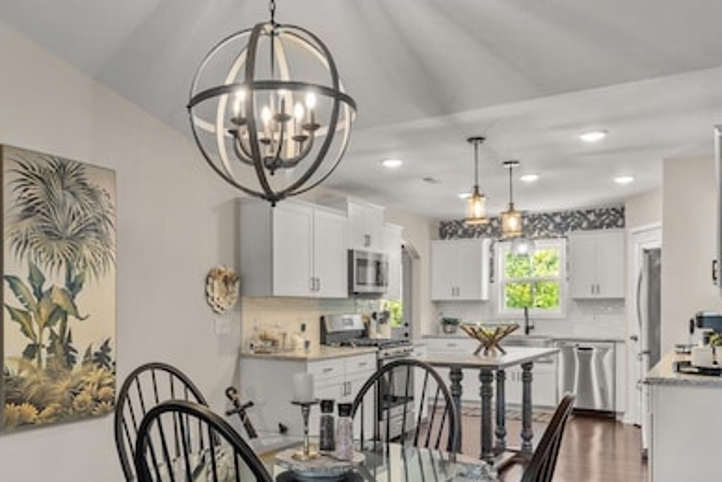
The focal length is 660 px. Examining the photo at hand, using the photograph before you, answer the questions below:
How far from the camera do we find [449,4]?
11.0 ft

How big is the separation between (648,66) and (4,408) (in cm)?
387

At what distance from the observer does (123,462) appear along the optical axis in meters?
2.31

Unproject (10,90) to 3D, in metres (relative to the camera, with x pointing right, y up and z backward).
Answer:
(-1.94, 0.83, -3.55)

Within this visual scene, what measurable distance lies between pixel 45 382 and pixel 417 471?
2311 millimetres

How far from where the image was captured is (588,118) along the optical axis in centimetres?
459

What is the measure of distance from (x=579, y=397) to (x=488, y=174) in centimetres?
302

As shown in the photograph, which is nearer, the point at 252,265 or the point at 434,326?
the point at 252,265

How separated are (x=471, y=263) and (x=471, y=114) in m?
4.40

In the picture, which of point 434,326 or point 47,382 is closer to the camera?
point 47,382

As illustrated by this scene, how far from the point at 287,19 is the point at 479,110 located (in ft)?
4.66

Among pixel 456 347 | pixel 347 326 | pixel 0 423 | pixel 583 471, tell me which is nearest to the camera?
pixel 0 423

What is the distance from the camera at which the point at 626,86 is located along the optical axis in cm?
397

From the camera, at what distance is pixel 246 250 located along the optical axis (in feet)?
17.4

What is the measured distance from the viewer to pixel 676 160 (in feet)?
18.6

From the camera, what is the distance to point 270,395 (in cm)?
501

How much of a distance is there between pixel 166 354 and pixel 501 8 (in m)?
2.97

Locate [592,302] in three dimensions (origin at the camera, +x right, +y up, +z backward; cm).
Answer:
(276, -76, -819)

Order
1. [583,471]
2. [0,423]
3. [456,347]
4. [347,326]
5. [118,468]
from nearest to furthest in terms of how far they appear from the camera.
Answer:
[0,423] → [118,468] → [583,471] → [347,326] → [456,347]

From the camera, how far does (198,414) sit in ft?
5.32

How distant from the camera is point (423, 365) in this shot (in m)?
3.17

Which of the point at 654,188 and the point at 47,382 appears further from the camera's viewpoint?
the point at 654,188

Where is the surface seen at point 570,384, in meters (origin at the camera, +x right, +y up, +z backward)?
(2.38, -1.66, -7.72)
